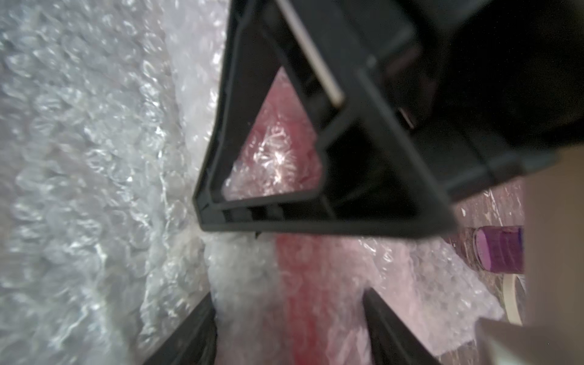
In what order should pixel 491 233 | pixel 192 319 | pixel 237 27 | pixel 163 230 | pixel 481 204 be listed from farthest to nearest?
pixel 481 204
pixel 491 233
pixel 163 230
pixel 192 319
pixel 237 27

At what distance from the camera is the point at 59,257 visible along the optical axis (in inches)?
3.19

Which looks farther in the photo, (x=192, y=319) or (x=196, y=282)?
(x=196, y=282)

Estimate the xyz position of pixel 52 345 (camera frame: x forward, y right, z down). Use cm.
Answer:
(7.6, -8.8, 5.6)

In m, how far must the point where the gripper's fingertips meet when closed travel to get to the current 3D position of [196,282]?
0.05

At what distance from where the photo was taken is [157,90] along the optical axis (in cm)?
11.1

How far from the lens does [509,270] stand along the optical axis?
0.764 ft

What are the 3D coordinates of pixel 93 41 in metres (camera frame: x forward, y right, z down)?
(0.101, -0.098, -0.066)

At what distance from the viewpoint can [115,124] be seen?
9.9 centimetres

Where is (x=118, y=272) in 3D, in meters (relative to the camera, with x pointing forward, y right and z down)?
(0.089, -0.075, 0.036)

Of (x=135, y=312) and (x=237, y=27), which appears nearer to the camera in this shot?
(x=237, y=27)

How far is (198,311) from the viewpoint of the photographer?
0.08m

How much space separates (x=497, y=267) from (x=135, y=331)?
347 millimetres

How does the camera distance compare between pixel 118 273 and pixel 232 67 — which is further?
pixel 118 273

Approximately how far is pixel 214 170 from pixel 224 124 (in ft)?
0.06

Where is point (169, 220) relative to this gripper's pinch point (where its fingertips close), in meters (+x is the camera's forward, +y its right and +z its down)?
(0.007, -0.061, -0.034)

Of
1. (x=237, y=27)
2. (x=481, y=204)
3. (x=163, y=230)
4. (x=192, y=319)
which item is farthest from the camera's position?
(x=481, y=204)

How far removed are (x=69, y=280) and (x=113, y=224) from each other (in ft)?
0.08

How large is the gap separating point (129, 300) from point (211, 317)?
39mm

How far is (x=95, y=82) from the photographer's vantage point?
0.322 ft

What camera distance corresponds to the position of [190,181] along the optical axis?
4.33 inches

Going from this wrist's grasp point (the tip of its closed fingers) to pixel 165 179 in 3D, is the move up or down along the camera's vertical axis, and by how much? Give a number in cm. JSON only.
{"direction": "up", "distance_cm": 5.2}

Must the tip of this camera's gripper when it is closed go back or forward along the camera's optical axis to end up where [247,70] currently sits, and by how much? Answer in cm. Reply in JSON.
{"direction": "back", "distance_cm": 3.8}

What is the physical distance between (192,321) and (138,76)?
0.11 m

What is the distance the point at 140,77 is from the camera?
0.11m

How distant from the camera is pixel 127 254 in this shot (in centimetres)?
9.1
